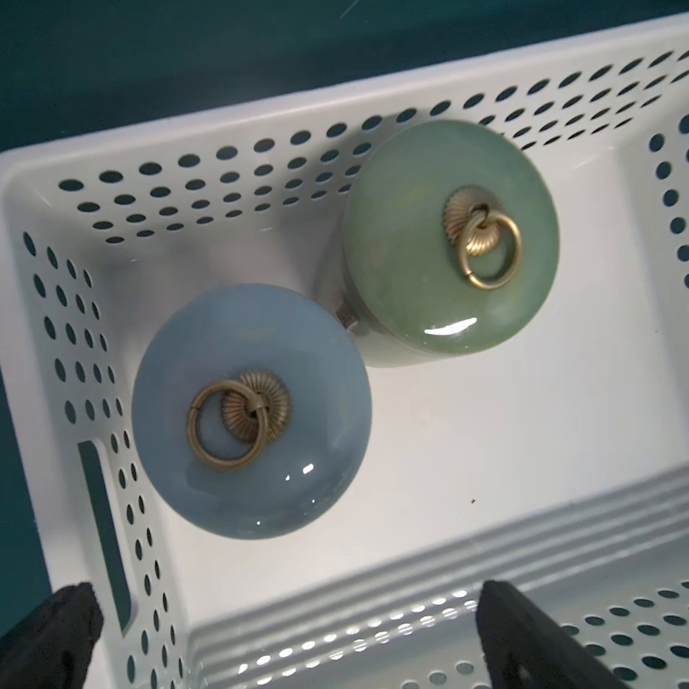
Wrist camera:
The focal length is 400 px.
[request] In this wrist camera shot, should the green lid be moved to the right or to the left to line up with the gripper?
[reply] Left.
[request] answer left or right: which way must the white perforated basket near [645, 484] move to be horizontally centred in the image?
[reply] Left.
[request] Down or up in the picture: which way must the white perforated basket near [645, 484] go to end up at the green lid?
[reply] Up.
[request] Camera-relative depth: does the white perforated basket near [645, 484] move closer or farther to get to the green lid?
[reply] Closer.
